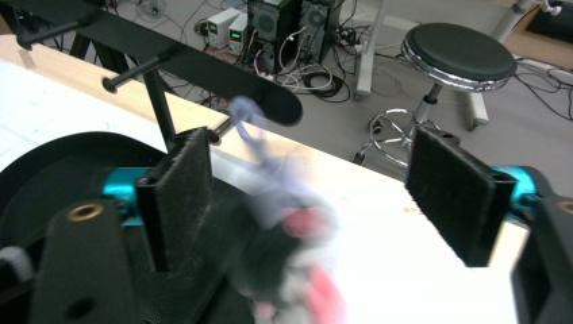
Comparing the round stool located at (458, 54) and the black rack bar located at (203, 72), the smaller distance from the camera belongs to the black rack bar.
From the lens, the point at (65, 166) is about 32.7 centimeters away.
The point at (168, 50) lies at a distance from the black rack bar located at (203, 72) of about 2.5 centimeters.
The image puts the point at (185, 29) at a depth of 183.5 centimeters.
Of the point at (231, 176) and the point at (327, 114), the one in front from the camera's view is the point at (231, 176).
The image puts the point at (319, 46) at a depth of 161.3 centimeters.
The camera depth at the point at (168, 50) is 17.0 centimeters.
